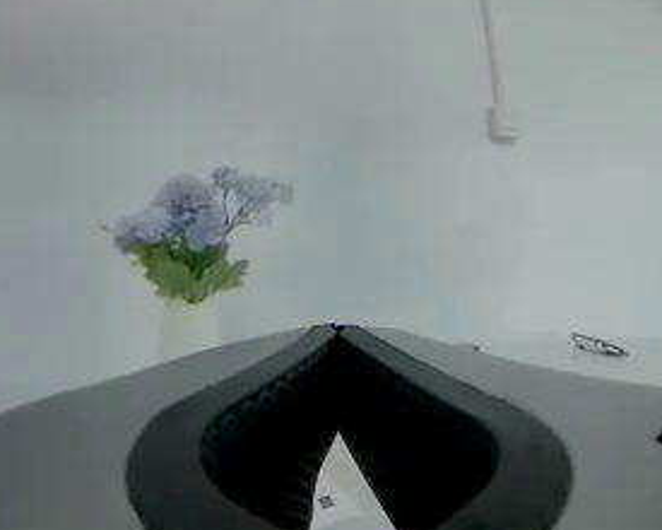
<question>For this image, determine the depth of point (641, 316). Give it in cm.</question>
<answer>102.7</answer>
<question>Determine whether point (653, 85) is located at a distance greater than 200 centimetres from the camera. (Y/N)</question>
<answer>N</answer>
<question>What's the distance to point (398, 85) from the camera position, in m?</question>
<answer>0.824</answer>
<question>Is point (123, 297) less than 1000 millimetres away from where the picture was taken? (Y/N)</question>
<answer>Y</answer>
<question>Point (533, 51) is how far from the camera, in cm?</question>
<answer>90.6</answer>
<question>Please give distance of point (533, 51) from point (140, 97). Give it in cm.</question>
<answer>113.7</answer>
